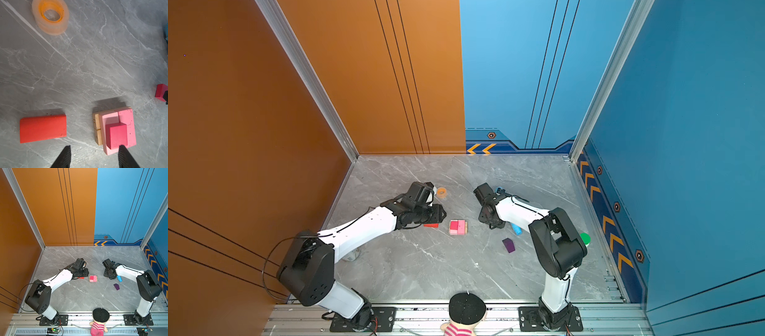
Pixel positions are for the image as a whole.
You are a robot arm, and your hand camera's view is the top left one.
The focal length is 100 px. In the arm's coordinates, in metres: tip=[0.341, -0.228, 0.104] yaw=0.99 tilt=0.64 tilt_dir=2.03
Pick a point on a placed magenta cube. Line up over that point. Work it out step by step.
Placed magenta cube: at (117, 135)
Where the gripper would land: (75, 127)
Error right in the image ≈ 0.054 m
Error up in the image ≈ -0.005 m
Image right, in the arm's axes = (cos(yaw), sin(yaw)) = (cos(0.99), sin(0.99)) = (0.549, 0.836)
Image up, in the arm's axes = (-sin(yaw), cos(yaw)) = (-0.836, 0.549)
Move = error right * image right + error up * image up = 0.054 * (0.549, 0.836) + (-0.005) * (-0.836, 0.549) = (0.034, 0.042) m
Goal = tip + move = (0.341, -0.228) + (0.034, 0.042) = (0.375, -0.186) m
Distance to move = sqrt(0.034^2 + 0.042^2) = 0.054 m
Already lined up (within 0.02 m)? 0.054 >= 0.02, so no
